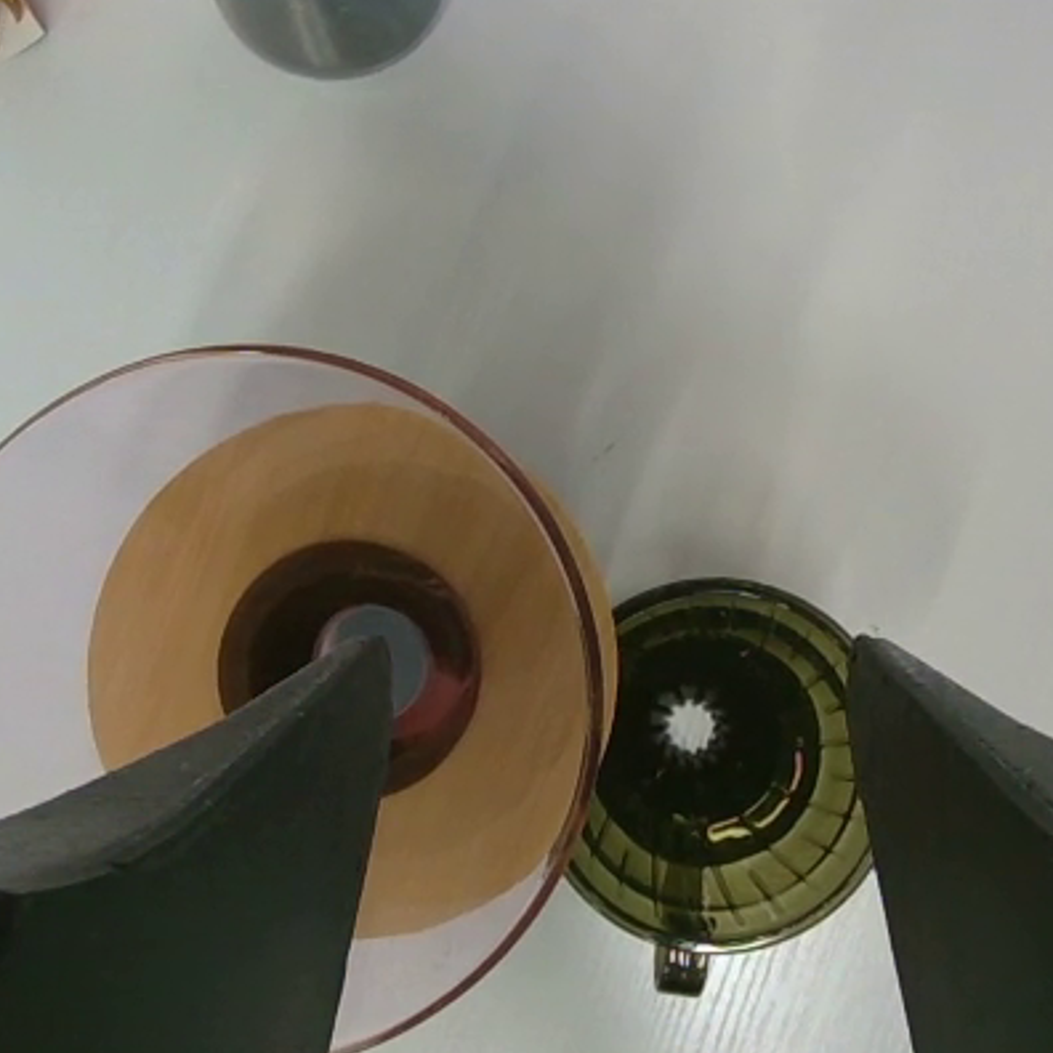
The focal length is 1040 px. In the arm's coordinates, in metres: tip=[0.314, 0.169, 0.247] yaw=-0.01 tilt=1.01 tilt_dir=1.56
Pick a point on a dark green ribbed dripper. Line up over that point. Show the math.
Dark green ribbed dripper: at (721, 761)
Where the gripper would land: (618, 662)
Error right in the picture ≈ 0.034 m
Error up in the picture ≈ -0.034 m
Picture right, in the arm's axes = (cos(yaw), sin(yaw)) = (cos(-0.01), sin(-0.01)) = (1.000, -0.010)
Picture up, in the arm's axes = (-sin(yaw), cos(yaw)) = (0.010, 1.000)
Move = error right × picture right + error up × picture up = 0.034 × (1.000, -0.010) + (-0.034) × (0.010, 1.000) = (0.034, -0.034) m
Goal = tip + move = (0.314, 0.169) + (0.034, -0.034) = (0.348, 0.135) m
Distance to move = √(0.034² + (-0.034)²) = 0.048 m
Lined up before moving (within 0.02 m)? 0.048 ≥ 0.02, so no
